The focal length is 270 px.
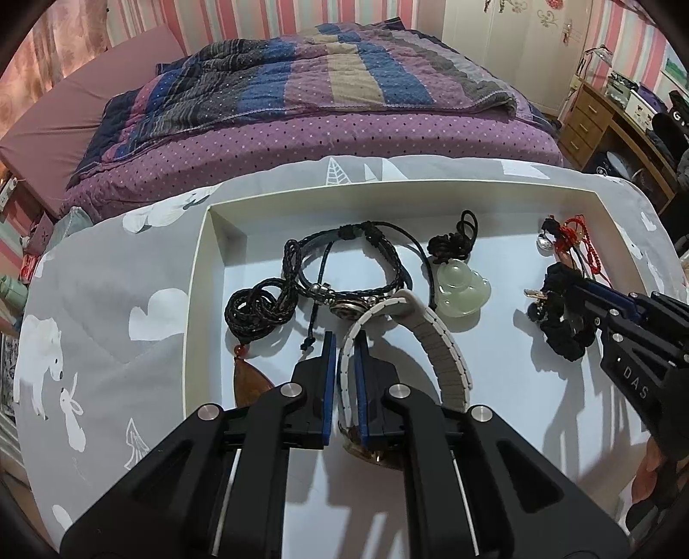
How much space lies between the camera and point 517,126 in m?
0.71

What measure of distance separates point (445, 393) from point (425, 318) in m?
0.04

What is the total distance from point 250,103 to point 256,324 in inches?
34.18

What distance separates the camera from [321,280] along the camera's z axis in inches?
6.05

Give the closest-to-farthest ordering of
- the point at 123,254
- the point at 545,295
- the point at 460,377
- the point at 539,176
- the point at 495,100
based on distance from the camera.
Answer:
the point at 460,377
the point at 545,295
the point at 123,254
the point at 539,176
the point at 495,100

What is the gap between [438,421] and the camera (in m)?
0.06

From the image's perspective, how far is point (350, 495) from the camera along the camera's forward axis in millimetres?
100

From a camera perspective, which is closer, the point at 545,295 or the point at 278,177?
the point at 545,295

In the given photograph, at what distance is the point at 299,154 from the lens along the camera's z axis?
2.379ft

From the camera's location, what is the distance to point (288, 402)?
0.232 ft

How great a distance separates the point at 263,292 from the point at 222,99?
3.223 feet

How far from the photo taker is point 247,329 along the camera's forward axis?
128 mm

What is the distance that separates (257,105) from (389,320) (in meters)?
0.86

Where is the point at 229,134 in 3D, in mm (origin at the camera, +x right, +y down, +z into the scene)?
(-364, -459, 695)

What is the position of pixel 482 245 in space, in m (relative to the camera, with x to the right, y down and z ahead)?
(0.095, -0.023, 0.166)

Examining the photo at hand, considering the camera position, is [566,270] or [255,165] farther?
[255,165]

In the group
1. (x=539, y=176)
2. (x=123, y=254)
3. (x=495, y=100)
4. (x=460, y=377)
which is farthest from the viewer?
(x=495, y=100)

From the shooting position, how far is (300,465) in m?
0.11

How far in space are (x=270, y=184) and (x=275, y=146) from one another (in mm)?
613

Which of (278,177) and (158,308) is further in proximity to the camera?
(278,177)

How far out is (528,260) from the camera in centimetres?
16.0

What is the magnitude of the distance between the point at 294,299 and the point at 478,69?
4.909 feet

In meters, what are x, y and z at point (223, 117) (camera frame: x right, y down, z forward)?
(-0.397, -0.532, 0.692)
